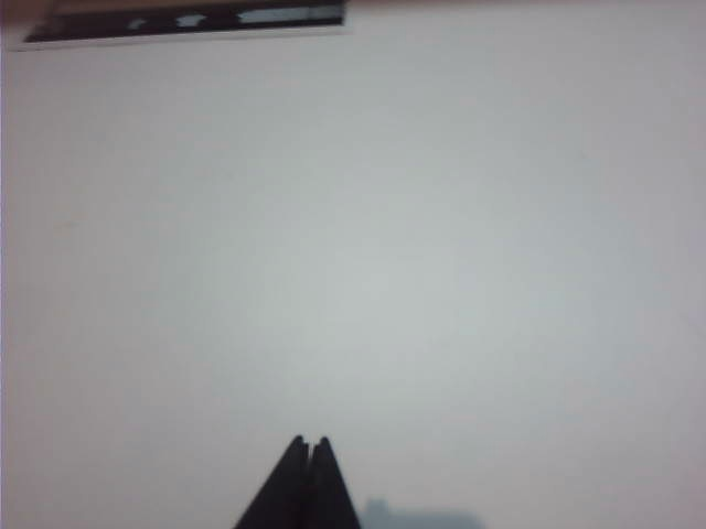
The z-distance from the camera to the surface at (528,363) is 29 cm.
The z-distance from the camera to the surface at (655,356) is 28 cm.
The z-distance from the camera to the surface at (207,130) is 44 cm.
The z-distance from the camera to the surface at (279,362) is 31 cm.
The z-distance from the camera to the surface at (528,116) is 41 cm.
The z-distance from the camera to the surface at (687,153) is 37 cm.
